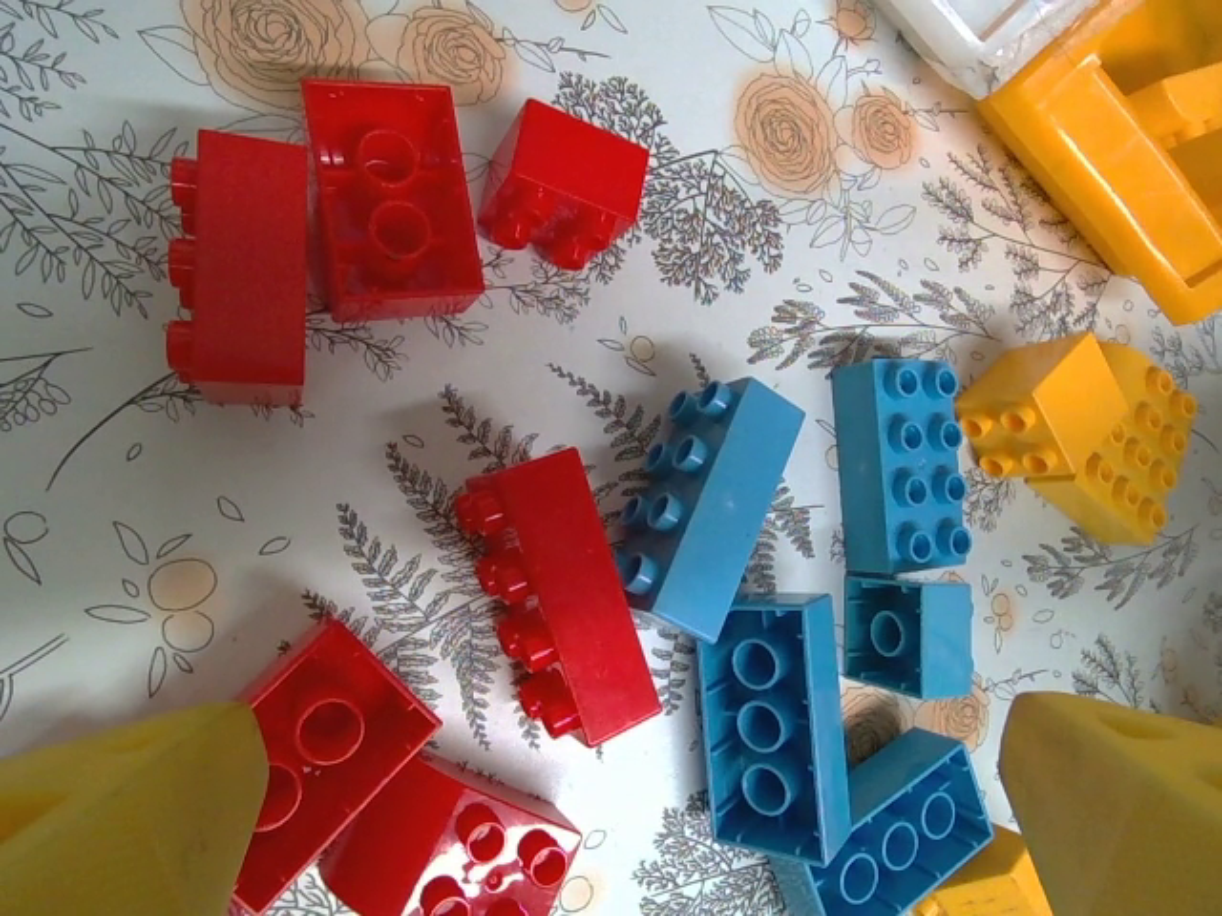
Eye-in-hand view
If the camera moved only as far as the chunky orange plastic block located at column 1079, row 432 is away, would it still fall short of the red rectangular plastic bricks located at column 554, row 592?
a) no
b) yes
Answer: a) no
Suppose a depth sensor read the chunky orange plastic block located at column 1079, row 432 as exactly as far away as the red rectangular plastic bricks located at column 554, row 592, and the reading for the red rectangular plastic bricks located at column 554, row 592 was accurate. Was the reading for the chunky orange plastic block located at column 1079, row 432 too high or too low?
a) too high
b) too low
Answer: b) too low
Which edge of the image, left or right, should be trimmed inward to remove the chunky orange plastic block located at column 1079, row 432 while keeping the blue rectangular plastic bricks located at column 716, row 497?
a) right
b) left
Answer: a) right
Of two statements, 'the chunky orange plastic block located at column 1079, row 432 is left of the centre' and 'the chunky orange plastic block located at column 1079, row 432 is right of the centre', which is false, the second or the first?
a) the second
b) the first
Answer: b) the first
